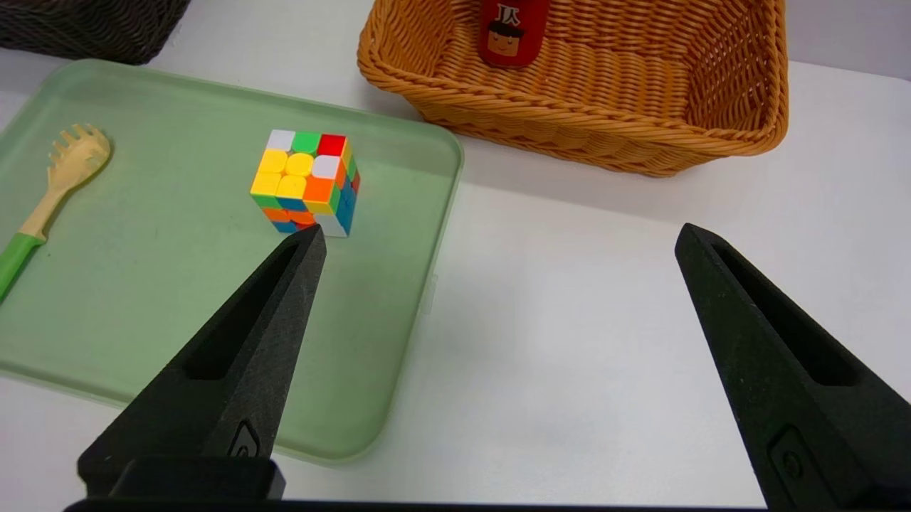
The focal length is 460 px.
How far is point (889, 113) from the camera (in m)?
0.42
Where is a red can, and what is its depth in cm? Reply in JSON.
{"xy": [517, 45], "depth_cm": 38.8}
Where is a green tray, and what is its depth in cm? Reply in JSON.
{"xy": [162, 237], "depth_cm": 35.7}
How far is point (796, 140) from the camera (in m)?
0.40
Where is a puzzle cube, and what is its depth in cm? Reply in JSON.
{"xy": [304, 189], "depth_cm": 31.0}
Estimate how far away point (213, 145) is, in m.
0.39
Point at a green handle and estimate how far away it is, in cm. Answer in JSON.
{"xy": [23, 242], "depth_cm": 34.0}
